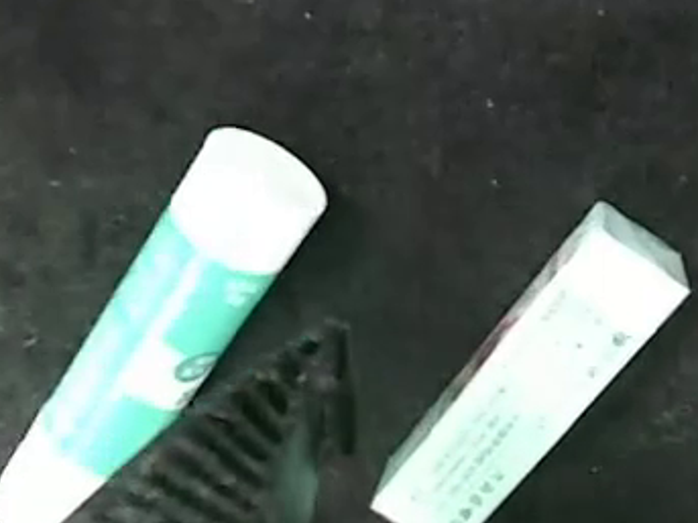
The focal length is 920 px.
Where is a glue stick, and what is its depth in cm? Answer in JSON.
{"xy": [157, 330], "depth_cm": 14.7}
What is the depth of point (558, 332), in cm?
13.4
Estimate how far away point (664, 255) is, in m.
0.14
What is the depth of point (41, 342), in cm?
17.4
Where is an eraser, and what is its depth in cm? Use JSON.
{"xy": [532, 379], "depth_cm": 13.7}
